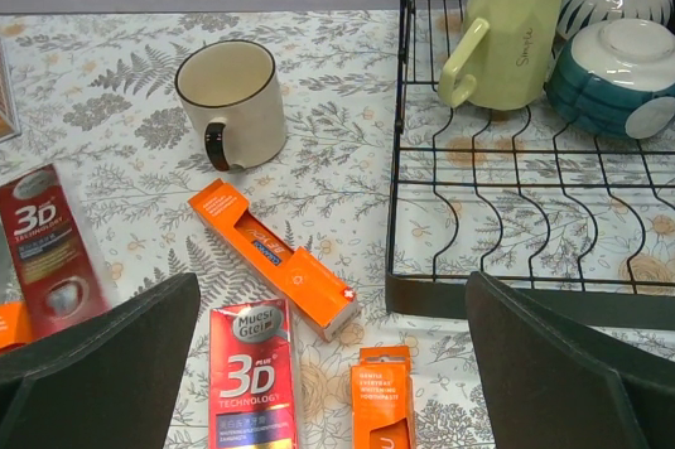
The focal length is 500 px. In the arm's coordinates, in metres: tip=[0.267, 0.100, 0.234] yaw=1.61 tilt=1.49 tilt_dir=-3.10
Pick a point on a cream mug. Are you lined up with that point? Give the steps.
Cream mug: pixel (228, 90)
Going straight down, the gripper lands at: (361, 433)
Gap right in the image ≈ -0.113 m
Gap up in the image ≈ 0.297 m
Image right, in the arm's axes = (cos(yaw), sin(yaw)) = (cos(1.61), sin(1.61)) = (-0.039, 0.999)
Image up, in the arm's axes = (-sin(yaw), cos(yaw)) = (-0.999, -0.039)
Move = gap right · image right + gap up · image up = -0.113 · (-0.039, 0.999) + 0.297 · (-0.999, -0.039) = (-0.292, -0.124) m
Target = tip + move = (0.267, 0.100) + (-0.292, -0.124) = (-0.025, -0.024) m
Length of the move = √((-0.292)² + (-0.124)²) = 0.317 m
Lined up (within 0.02 m)? 0.317 ≥ 0.02, so no
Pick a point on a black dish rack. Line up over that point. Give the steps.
Black dish rack: pixel (419, 285)
Going straight down, the gripper lands at: (361, 433)
Gap right in the image ≈ 0.041 m
Gap up in the image ≈ 0.081 m
Image right, in the arm's axes = (cos(yaw), sin(yaw)) = (cos(1.61), sin(1.61)) = (-0.039, 0.999)
Image up, in the arm's axes = (-sin(yaw), cos(yaw)) = (-0.999, -0.039)
Move = gap right · image right + gap up · image up = 0.041 · (-0.039, 0.999) + 0.081 · (-0.999, -0.039) = (-0.083, 0.038) m
Target = tip + move = (0.267, 0.100) + (-0.083, 0.038) = (0.184, 0.138) m
Length of the move = √((-0.083)² + 0.038²) = 0.091 m
Already lined up (within 0.02 m)? 0.091 ≥ 0.02, so no
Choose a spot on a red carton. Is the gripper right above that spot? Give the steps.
Red carton: pixel (66, 285)
Going straight down, the gripper lands at: (361, 433)
Gap right in the image ≈ -0.221 m
Gap up in the image ≈ 0.107 m
Image right, in the arm's axes = (cos(yaw), sin(yaw)) = (cos(1.61), sin(1.61)) = (-0.039, 0.999)
Image up, in the arm's axes = (-sin(yaw), cos(yaw)) = (-0.999, -0.039)
Move = gap right · image right + gap up · image up = -0.221 · (-0.039, 0.999) + 0.107 · (-0.999, -0.039) = (-0.098, -0.225) m
Target = tip + move = (0.267, 0.100) + (-0.098, -0.225) = (0.169, -0.125) m
Length of the move = √((-0.098)² + (-0.225)²) = 0.245 m
Lined up (within 0.02 m)? 0.245 ≥ 0.02, so no
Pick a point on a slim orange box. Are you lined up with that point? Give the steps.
Slim orange box: pixel (327, 303)
Going straight down, the gripper lands at: (361, 433)
Gap right in the image ≈ -0.022 m
Gap up in the image ≈ 0.087 m
Image right, in the arm's axes = (cos(yaw), sin(yaw)) = (cos(1.61), sin(1.61)) = (-0.039, 0.999)
Image up, in the arm's axes = (-sin(yaw), cos(yaw)) = (-0.999, -0.039)
Move = gap right · image right + gap up · image up = -0.022 · (-0.039, 0.999) + 0.087 · (-0.999, -0.039) = (-0.086, -0.025) m
Target = tip + move = (0.267, 0.100) + (-0.086, -0.025) = (0.181, 0.075) m
Length of the move = √((-0.086)² + (-0.025)²) = 0.090 m
Lined up (within 0.02 m)? 0.090 ≥ 0.02, so no
